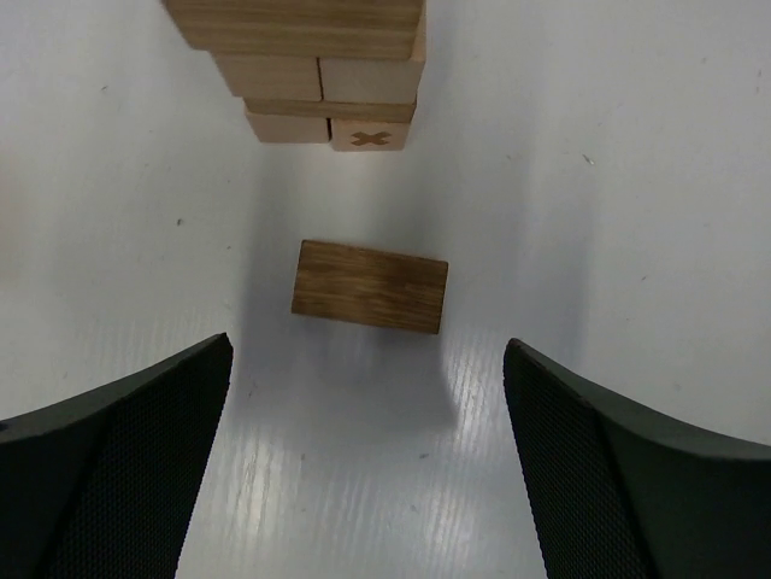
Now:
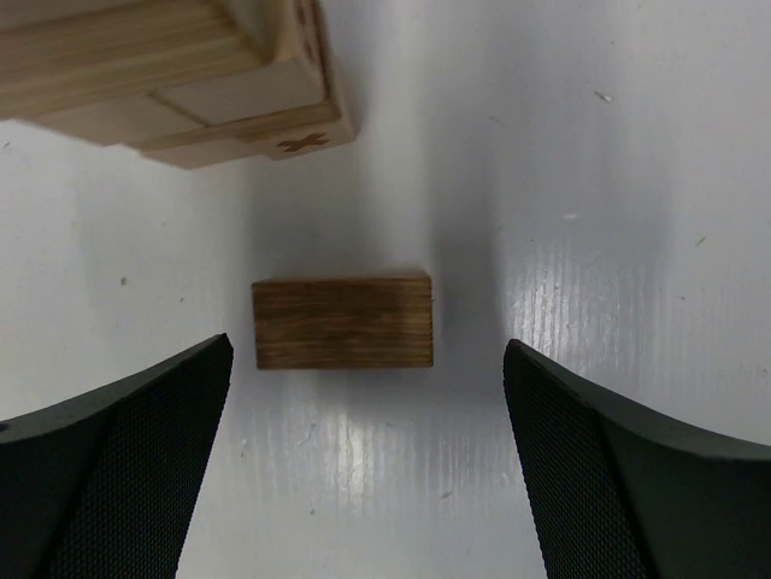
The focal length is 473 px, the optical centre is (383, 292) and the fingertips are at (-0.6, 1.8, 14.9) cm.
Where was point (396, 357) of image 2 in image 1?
[410, 321]
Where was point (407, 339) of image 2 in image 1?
[422, 308]
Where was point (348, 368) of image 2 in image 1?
[369, 324]
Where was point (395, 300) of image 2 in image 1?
[418, 275]
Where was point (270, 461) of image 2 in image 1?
[276, 403]
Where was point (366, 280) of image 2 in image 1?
[398, 255]
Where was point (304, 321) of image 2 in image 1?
[340, 278]
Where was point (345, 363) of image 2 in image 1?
[367, 319]
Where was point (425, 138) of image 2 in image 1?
[457, 159]
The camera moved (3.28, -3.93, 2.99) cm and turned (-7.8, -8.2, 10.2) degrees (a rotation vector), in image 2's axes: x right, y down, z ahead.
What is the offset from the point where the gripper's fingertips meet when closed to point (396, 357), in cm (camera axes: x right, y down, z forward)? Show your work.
Same point in image 1: (410, 321)
Lens distortion: small
Without the rotation = (410, 321) rotated by (7.8, 8.2, -10.2) degrees = (478, 245)
Shift in y = 245 - 357 = -112 px
Pixels from centre = 245 - 292 = -47 px
Depth = (focal length * move down - pixels from centre * move ahead) / shift = (473 * (-3.93) - (-47) * 2.99) / (-112) = (-1858.89 - (-140.53)) / (-112) = -1718.36 / (-112) = 15.3 cm
Right of the camera = (x - centre x) * depth / focal length = (396 - 383) * 15.3 / 473 = 0.4 cm
Down from the camera = (y - centre y) * depth / focal length = (357 - 292) * 15.3 / 473 = 2.1 cm
Offset = (right, down, depth) - fingertips = (0.4, 2.1, 15.3) - (-0.6, 1.8, 14.9) = (1.0, 0.3, 0.4) cm
If I closed now, would that point be between the fingertips? yes
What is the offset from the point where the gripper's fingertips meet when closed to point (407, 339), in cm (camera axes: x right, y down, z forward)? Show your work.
Same point in image 1: (422, 308)
Lens distortion: small
Without the rotation = (422, 308) rotated by (7.8, 8.2, -10.2) degrees = (488, 230)
Shift in y = 230 - 339 = -109 px
Pixels from centre = 230 - 292 = -62 px
Depth = (focal length * move down - pixels from centre * move ahead) / shift = (473 * (-3.93) - (-62) * 2.99) / (-109) = (-1858.89 - (-185.38)) / (-109) = -1673.51 / (-109) = 15.4 cm
Right of the camera = (x - centre x) * depth / focal length = (407 - 383) * 15.4 / 473 = 0.8 cm
Down from the camera = (y - centre y) * depth / focal length = (339 - 292) * 15.4 / 473 = 1.5 cm
Offset = (right, down, depth) - fingertips = (0.8, 1.5, 15.4) - (-0.6, 1.8, 14.9) = (1.4, -0.3, 0.5) cm
If I closed now, would that point be between the fingertips? maybe
